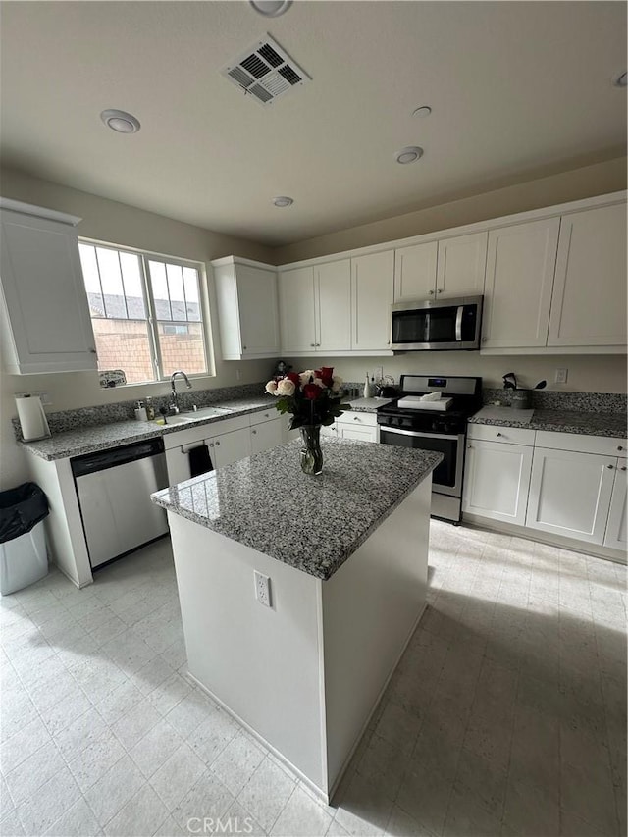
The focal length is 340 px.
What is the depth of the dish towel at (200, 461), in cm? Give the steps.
Endpoints: (195, 446), (202, 475)
Physical span ≈ 25.3 cm
Span in the image = √((202 - 195)² + (475 - 446)²) = 30 px
Depth = focal length × physical span / span in the image = 340 × 25.3 / 30 = 286.7 cm
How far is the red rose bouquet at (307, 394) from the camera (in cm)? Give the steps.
Endpoints: (265, 393), (343, 393)
Physical span ≈ 33.7 cm
Span in the image = 343 - 265 = 78 px
Depth = focal length × physical span / span in the image = 340 × 33.7 / 78 = 146.9 cm
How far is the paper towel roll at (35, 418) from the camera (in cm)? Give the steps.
Endpoints: (28, 395), (37, 440)
Physical span ≈ 32.1 cm
Span in the image = √((37 - 28)² + (440 - 395)²) = 46 px
Depth = focal length × physical span / span in the image = 340 × 32.1 / 46 = 237.3 cm
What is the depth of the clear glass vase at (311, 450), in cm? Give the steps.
Endpoints: (312, 425), (311, 475)
Physical span ≈ 23.7 cm
Span in the image = √((312 - 311)² + (475 - 425)²) = 50 px
Depth = focal length × physical span / span in the image = 340 × 23.7 / 50 = 161.2 cm
